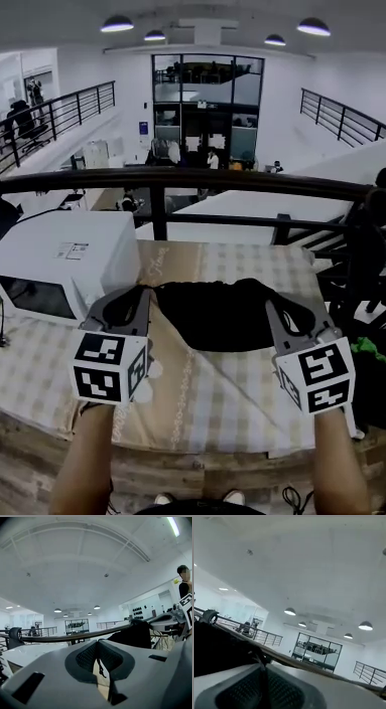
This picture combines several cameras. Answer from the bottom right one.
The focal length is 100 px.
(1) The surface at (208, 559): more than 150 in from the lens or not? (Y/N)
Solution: N
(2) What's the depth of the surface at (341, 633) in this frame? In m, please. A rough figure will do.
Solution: Roughly 5.96 m.
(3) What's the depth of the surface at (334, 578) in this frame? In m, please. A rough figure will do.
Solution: The camera is 3.33 m from the surface at (334, 578).
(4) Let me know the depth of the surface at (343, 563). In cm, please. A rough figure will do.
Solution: 271 cm or so.
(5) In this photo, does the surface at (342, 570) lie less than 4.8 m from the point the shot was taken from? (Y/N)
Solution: Y
